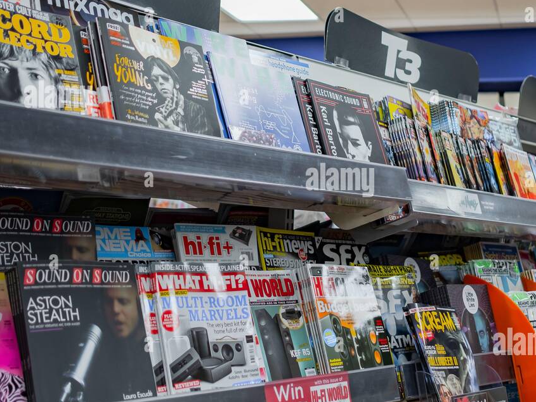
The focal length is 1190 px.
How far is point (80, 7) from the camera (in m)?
2.332
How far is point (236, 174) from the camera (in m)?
2.183
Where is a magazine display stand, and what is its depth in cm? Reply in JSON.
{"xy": [524, 361], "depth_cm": 299.3}
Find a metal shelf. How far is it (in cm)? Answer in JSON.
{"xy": [162, 159], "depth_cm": 206.5}
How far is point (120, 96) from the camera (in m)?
2.146
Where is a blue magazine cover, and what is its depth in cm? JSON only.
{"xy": [258, 104], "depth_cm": 245.1}
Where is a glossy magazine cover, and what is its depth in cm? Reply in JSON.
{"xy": [14, 52], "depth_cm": 203.7}
